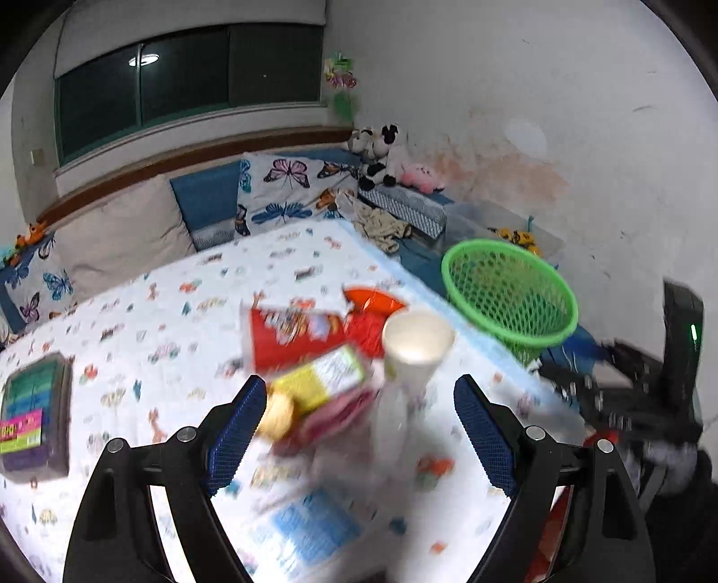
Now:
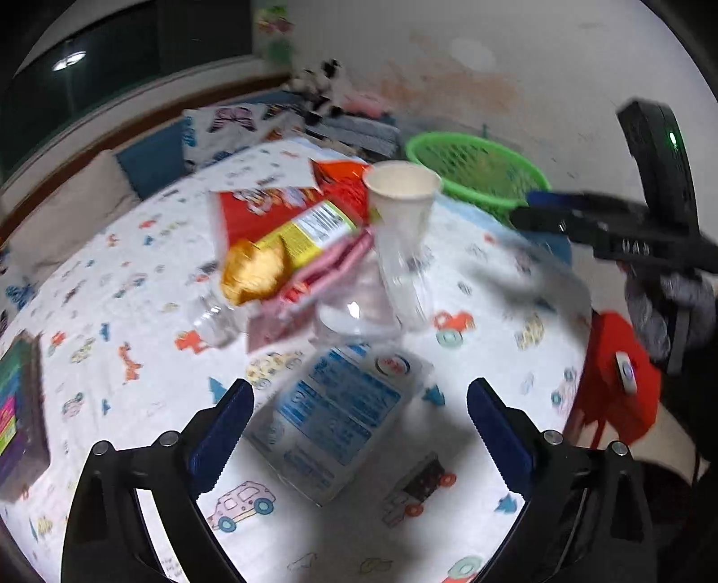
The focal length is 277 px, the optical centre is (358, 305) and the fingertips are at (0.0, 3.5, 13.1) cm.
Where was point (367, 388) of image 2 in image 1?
[337, 523]
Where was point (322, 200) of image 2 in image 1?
[341, 341]
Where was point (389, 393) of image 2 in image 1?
[352, 531]
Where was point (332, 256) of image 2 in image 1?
[337, 408]
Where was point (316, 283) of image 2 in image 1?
[318, 434]
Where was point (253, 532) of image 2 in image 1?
out of view
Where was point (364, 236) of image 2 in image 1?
[368, 394]
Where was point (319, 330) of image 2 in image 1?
[315, 466]
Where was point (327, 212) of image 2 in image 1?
[343, 358]
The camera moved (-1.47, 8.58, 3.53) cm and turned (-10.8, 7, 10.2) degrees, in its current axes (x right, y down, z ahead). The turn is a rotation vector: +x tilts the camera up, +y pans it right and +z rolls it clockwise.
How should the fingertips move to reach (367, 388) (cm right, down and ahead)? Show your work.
Same point in image 1: (337, 523)
Lens distortion: too large to triangulate
Depth ≈ 15.3 cm
Right of the camera = (x − centre x) × depth / focal length = (367 − 358) × 15.3 / 277 = 0.5 cm
Down from the camera = (y − centre y) × depth / focal length = (388 − 305) × 15.3 / 277 = 4.6 cm
Offset = (right, down, depth) − fingertips = (0.5, 4.6, 15.3) − (0.0, 3.5, 13.1) = (0.5, 1.1, 2.2) cm
Between the fingers? no
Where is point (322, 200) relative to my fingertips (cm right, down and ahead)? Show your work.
Same point in image 1: (341, 341)
Lens distortion: small
Corrected for the turn = (341, 341) rotated by (10.8, -7, -10.2) degrees = (309, 294)
Shift in y = 294 − 200 = 94 px
Pixels from centre = 294 − 305 = -11 px
Depth = (focal length × move down − pixels from centre × move ahead) / shift = (277 × 8.58 − (-11) × 3.53) / 94 = (2376.66 − (-38.83)) / 94 = 2415.49 / 94 = 25.7 cm
Right of the camera ≈ -3.5 cm
Down from the camera ≈ -10.4 cm
Offset = (right, down, depth) − fingertips = (-3.5, -10.4, 25.7) − (0.0, 3.5, 13.1) = (-3.5, -13.9, 12.6) cm
Between the fingers? no
